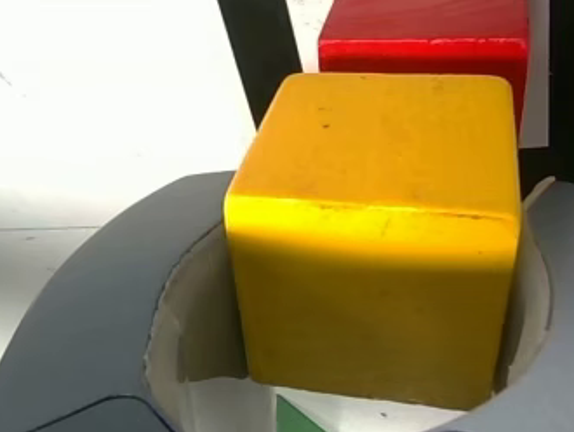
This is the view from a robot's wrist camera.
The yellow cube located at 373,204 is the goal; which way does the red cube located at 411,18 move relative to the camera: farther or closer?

closer

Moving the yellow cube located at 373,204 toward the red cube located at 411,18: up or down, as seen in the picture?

up

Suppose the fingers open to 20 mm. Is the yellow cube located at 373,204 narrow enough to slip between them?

nope

